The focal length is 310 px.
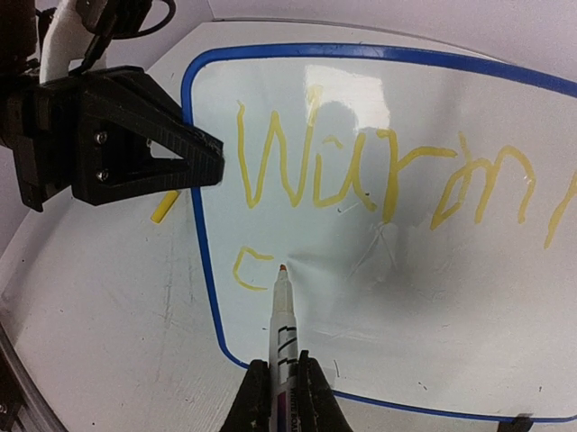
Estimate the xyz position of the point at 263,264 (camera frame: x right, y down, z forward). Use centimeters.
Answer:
(-1.0, 2.6, 16.3)

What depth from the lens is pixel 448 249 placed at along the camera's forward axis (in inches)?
4.75

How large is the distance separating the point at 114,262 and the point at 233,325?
0.663 ft

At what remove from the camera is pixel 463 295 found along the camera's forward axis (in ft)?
0.413

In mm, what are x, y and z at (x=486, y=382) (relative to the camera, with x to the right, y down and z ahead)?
(122, 100, 139)

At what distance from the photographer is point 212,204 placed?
158 mm

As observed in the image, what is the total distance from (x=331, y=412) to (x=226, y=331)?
0.502ft

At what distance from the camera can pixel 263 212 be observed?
0.148 m

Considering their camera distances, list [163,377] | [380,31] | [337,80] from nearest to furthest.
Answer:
[337,80] < [163,377] < [380,31]

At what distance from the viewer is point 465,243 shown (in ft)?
0.381

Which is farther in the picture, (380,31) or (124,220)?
(380,31)

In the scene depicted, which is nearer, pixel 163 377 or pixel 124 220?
pixel 163 377

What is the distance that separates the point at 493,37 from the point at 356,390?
0.532 m

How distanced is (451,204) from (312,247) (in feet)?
0.218

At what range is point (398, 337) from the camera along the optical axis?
150 millimetres

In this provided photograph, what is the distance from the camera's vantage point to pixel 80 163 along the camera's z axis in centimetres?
13.5

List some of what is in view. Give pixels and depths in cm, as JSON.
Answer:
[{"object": "white marker", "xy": [284, 315], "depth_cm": 10.7}]

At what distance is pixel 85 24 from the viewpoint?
10.8 cm
